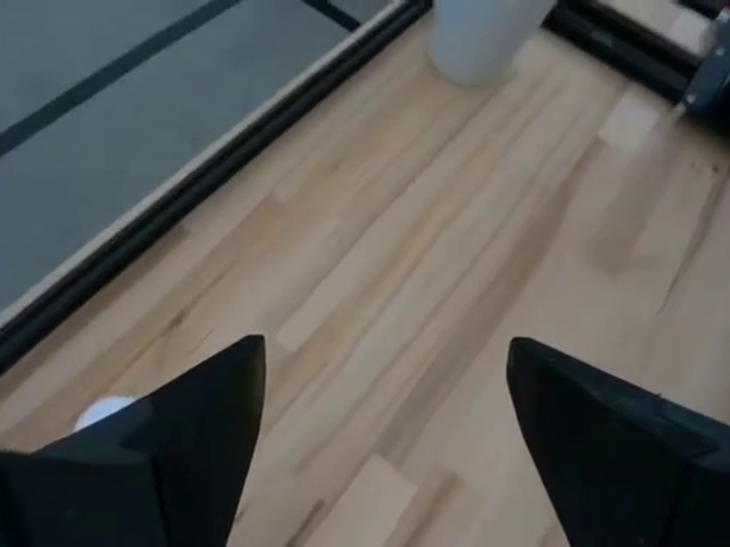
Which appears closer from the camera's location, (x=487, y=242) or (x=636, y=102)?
(x=487, y=242)

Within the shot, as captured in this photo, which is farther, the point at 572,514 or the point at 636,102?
the point at 636,102

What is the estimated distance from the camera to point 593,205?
51.0 cm

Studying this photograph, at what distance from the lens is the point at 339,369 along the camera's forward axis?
39.7cm

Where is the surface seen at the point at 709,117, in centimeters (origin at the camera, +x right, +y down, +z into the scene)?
(39.8, -18.0, 57.7)

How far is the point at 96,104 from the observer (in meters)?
1.579

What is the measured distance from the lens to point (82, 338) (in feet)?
1.238

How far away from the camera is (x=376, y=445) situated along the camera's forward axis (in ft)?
1.231

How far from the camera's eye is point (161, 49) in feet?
5.640

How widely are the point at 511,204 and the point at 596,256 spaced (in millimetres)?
95

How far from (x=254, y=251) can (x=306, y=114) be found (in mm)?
168

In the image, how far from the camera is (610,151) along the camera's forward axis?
1.798 feet

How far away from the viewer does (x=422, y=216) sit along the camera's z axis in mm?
474

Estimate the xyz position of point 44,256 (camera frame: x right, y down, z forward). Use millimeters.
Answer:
(-891, -49, 1336)

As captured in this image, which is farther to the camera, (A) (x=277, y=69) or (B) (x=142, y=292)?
(A) (x=277, y=69)

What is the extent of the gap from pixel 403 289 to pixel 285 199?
0.139 metres

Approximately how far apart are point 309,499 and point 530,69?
0.526 meters

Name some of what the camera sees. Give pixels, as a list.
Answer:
- white cap [105, 412]
